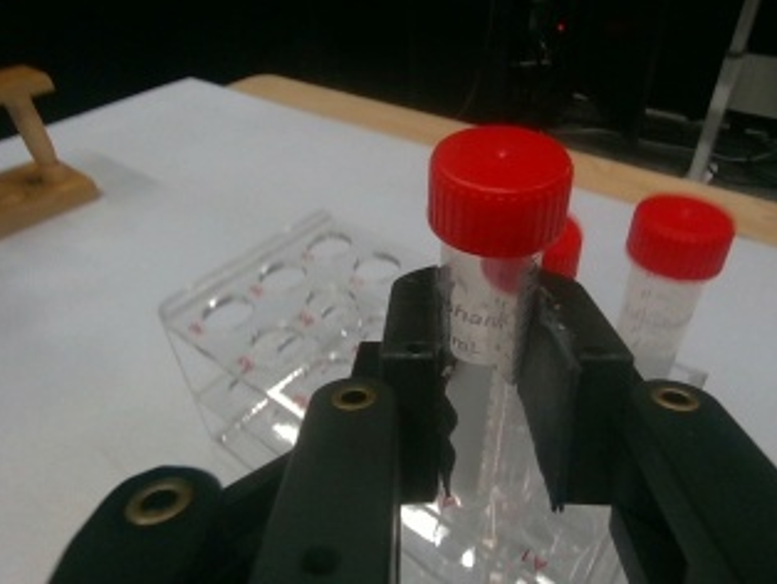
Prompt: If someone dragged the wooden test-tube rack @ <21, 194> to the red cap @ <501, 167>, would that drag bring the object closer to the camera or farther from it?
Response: closer

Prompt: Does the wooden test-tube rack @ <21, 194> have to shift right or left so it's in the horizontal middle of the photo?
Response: right

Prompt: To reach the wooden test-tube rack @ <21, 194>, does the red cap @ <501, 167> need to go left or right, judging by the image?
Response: left

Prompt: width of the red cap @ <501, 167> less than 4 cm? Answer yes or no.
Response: yes

